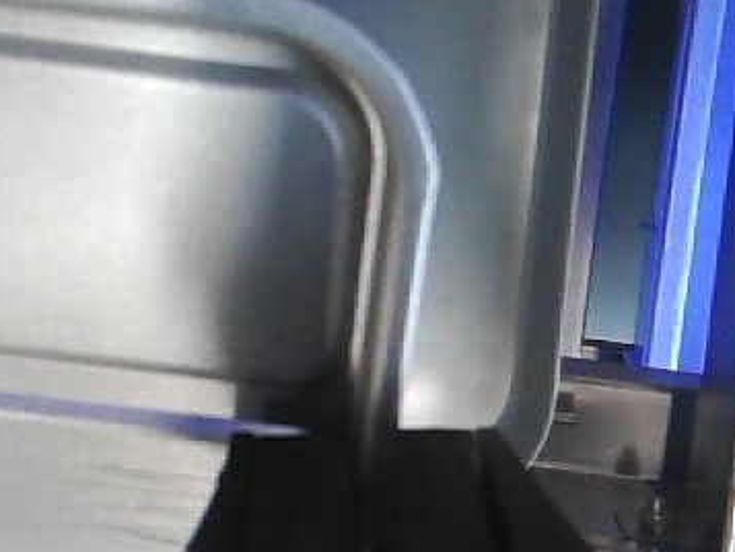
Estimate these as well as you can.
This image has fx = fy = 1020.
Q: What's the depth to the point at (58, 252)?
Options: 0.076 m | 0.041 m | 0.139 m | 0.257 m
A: 0.139 m
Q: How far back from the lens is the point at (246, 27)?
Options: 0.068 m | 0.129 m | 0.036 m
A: 0.129 m
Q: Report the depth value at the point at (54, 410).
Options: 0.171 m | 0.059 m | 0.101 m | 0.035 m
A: 0.171 m
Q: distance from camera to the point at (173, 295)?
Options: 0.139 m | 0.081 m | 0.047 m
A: 0.139 m
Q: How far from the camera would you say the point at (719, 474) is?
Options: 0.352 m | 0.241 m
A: 0.241 m
